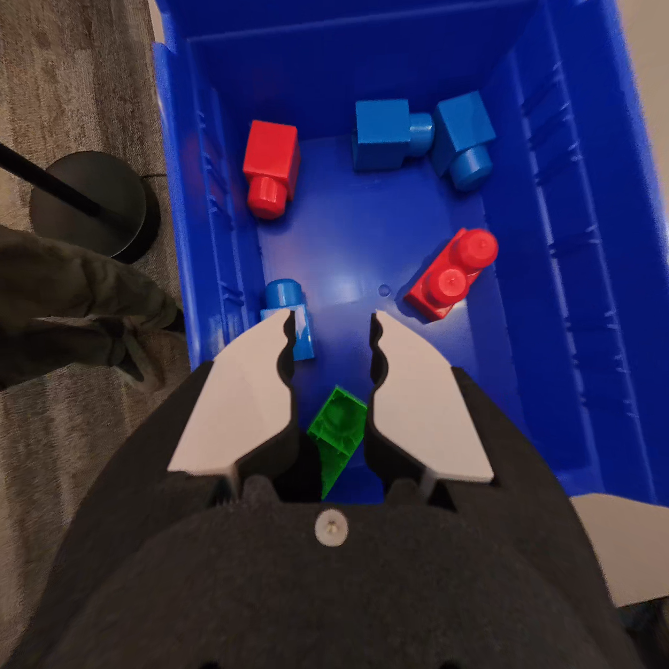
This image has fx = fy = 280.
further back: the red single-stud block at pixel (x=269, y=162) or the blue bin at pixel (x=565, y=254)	red single-stud block
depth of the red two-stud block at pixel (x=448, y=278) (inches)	7.2
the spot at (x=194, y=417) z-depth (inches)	2.9
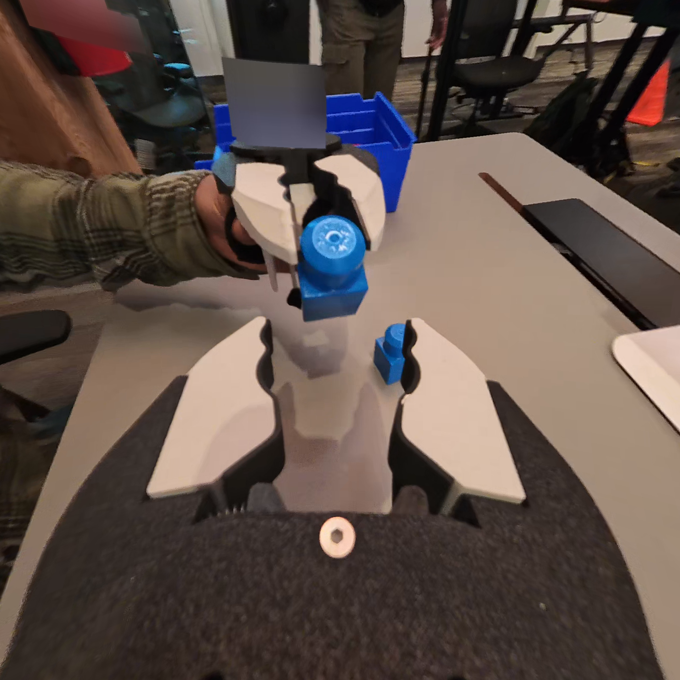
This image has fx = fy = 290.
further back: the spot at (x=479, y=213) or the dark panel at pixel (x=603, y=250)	spot at (x=479, y=213)
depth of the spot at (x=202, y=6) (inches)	121.5
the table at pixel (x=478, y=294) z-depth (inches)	13.5
